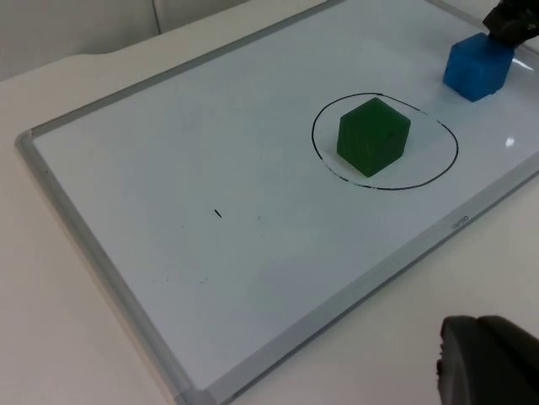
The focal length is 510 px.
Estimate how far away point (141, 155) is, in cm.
56.0
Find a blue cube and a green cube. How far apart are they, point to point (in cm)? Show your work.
Blue cube: at (476, 68), depth ≈ 57.5 cm
Green cube: at (372, 136), depth ≈ 49.8 cm
Gap across the image ≈ 15.4 cm
Depth gap = 57.5 - 49.8 = 7.7 cm
Distance = √(gap across the image² + depth gap²) = √(15.4² + 7.7²) = 17.2 cm
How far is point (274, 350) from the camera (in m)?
0.408
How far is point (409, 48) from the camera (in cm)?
67.9
